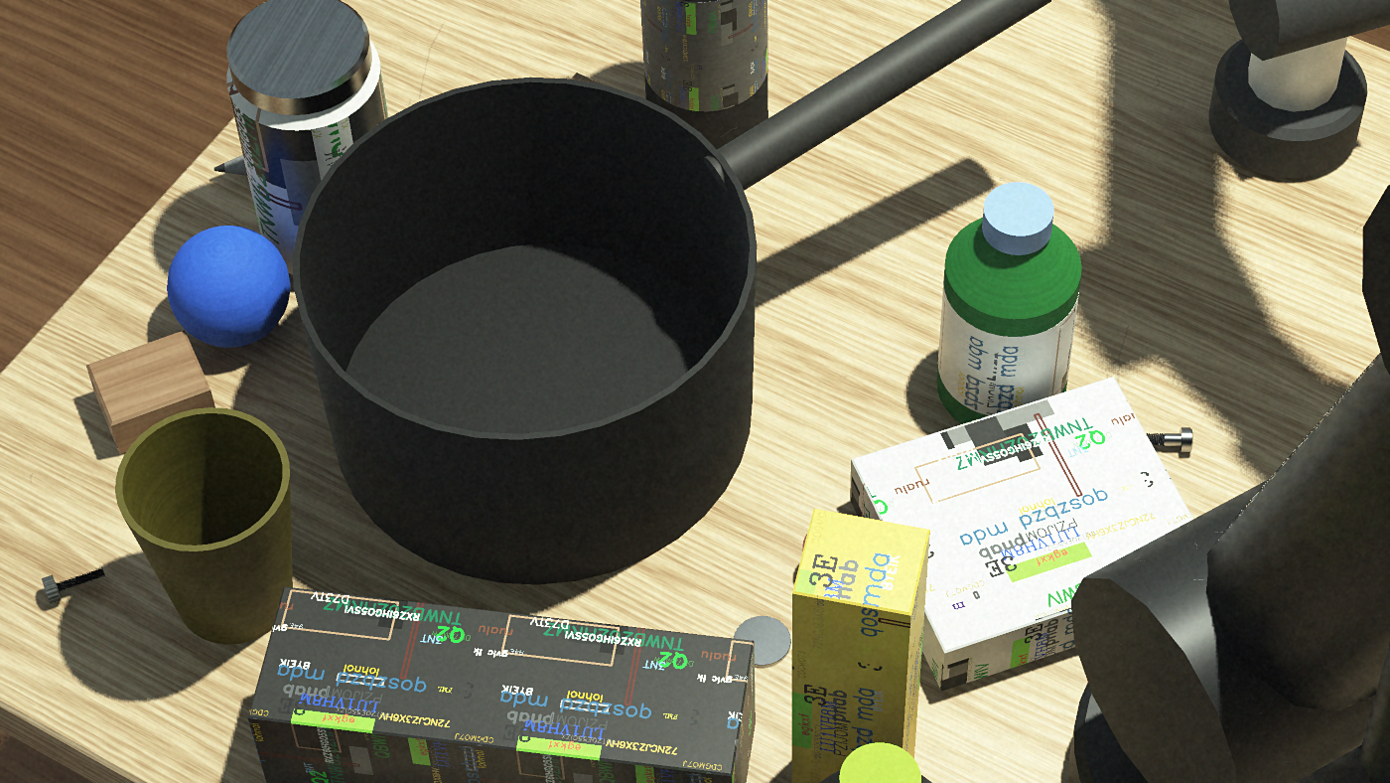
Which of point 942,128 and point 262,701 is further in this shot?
point 942,128

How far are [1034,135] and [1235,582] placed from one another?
439mm

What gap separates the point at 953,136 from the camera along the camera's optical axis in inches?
57.47

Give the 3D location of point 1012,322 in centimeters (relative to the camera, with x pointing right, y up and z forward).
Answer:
(13.7, 3.0, 128.4)

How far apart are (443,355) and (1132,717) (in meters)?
0.39

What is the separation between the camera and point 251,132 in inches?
52.54

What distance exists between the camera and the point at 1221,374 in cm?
137.0

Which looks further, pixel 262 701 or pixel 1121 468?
pixel 1121 468

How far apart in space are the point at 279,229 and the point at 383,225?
0.184ft

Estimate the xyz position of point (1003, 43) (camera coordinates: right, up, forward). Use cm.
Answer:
(15.5, 17.6, 149.6)

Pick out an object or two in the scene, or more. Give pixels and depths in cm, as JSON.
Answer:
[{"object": "jar", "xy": [299, 102], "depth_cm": 131.0}, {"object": "box", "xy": [494, 698], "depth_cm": 119.8}]

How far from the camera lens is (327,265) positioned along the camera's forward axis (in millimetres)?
1325

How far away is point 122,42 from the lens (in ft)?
8.16

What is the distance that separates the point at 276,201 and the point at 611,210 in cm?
15.6

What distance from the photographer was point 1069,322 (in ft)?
4.28

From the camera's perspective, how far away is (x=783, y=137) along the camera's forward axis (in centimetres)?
130.6

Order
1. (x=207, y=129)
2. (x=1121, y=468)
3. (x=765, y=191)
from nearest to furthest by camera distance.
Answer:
(x=1121, y=468) → (x=765, y=191) → (x=207, y=129)

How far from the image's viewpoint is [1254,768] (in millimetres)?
1092
